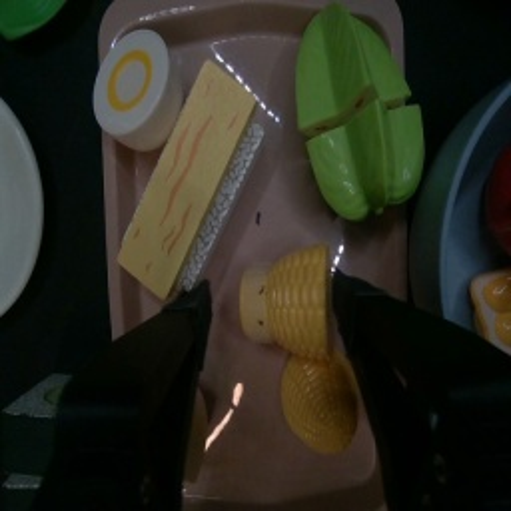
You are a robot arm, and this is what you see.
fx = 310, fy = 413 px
the cheese slice at pixel (184, 178) width	2.8 centimeters
the pink tray at pixel (146, 308)-the cheese slice at pixel (184, 178) closer to camera	the cheese slice
